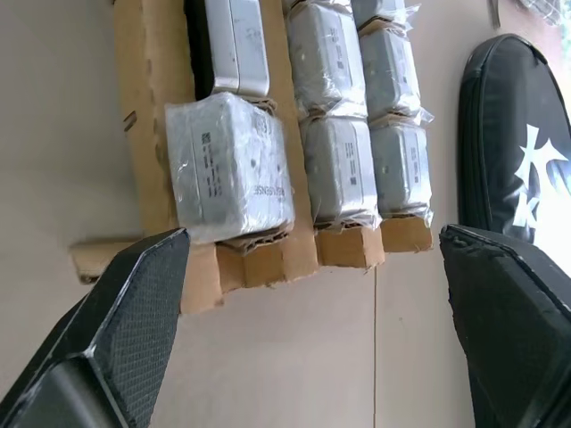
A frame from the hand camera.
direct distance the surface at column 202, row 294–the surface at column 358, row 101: 10.2 cm
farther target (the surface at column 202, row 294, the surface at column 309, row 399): the surface at column 309, row 399
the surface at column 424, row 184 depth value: 17.0 cm
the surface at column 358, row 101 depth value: 15.1 cm
